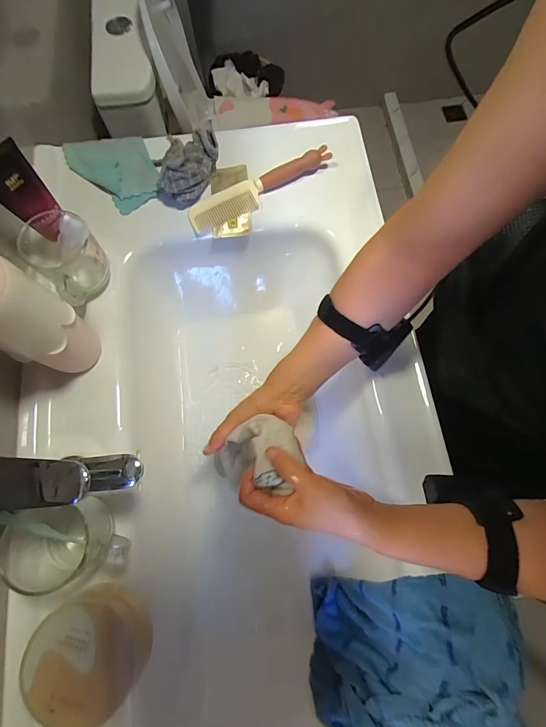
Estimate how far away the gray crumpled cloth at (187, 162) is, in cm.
50.9
